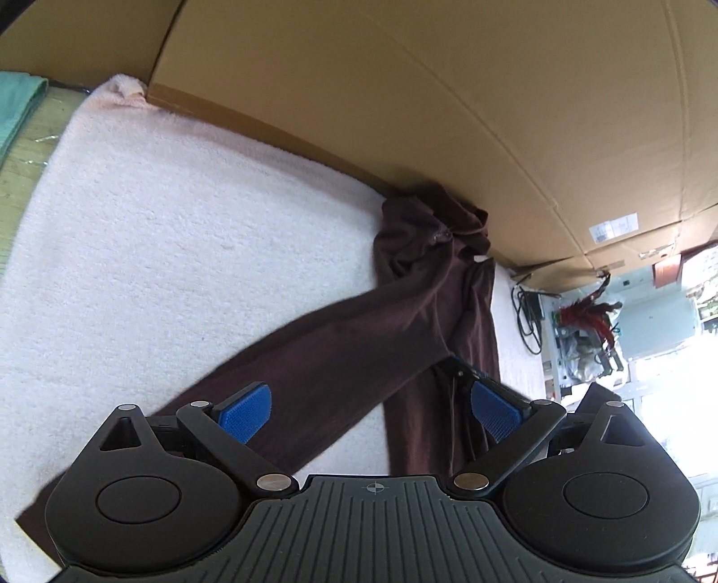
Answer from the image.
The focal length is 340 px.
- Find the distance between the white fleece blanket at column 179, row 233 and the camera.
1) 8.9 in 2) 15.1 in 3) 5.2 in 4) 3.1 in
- 1
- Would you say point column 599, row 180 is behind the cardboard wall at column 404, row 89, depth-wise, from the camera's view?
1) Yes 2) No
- 1
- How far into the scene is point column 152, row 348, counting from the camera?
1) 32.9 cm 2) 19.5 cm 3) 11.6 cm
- 2
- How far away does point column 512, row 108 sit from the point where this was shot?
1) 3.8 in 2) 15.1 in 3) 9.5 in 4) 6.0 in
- 3
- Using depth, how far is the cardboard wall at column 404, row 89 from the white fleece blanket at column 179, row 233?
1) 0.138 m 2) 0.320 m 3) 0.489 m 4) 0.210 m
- 4
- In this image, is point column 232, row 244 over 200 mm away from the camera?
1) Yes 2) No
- 1
